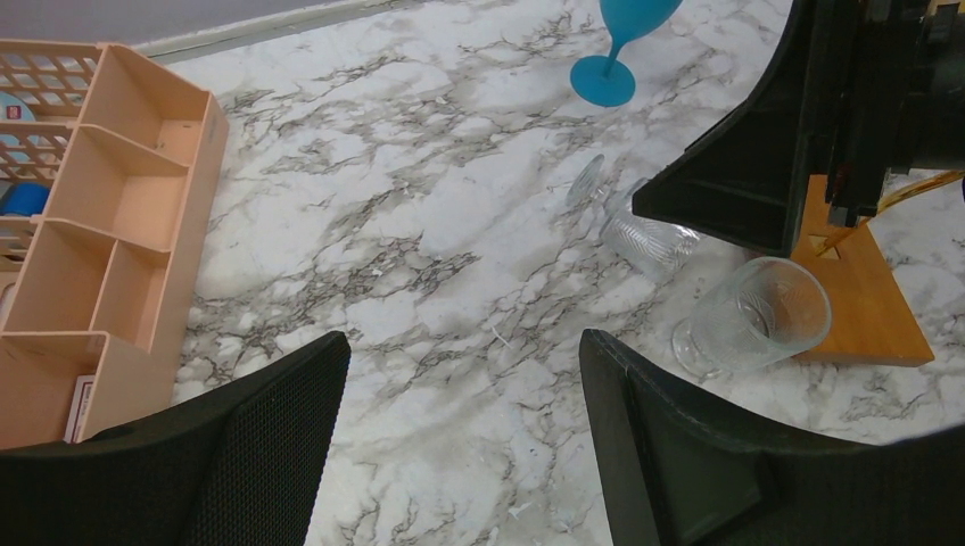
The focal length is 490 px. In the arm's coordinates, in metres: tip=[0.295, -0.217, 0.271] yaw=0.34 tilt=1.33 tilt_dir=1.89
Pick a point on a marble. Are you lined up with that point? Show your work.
Marble: at (396, 236)
Going straight down, the gripper lands at: (441, 450)
Offset right in the image ≈ -0.047 m
Offset up in the image ≈ 0.184 m
Image right, in the arm's axes = (cos(yaw), sin(yaw)) = (cos(0.34), sin(0.34)) = (0.943, 0.333)
Image up, in the arm's axes = (-sin(yaw), cos(yaw)) = (-0.333, 0.943)
Move = offset right × image right + offset up × image up = -0.047 × (0.943, 0.333) + 0.184 × (-0.333, 0.943) = (-0.106, 0.158) m
New position = tip + move = (0.295, -0.217) + (-0.106, 0.158) = (0.189, -0.059) m
Length of the move = √((-0.106)² + 0.158²) = 0.190 m
Lined up (within 0.02 m)? 0.190 ≥ 0.02, so no
